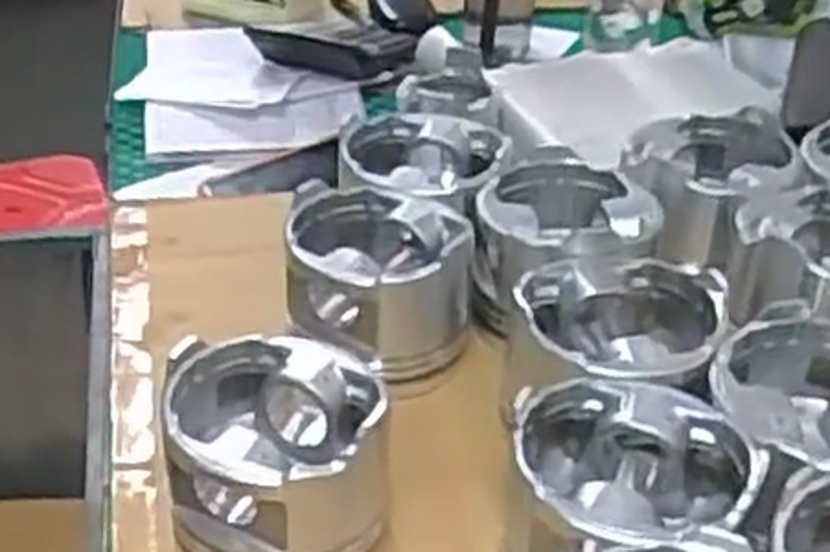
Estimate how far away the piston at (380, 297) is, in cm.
71.3
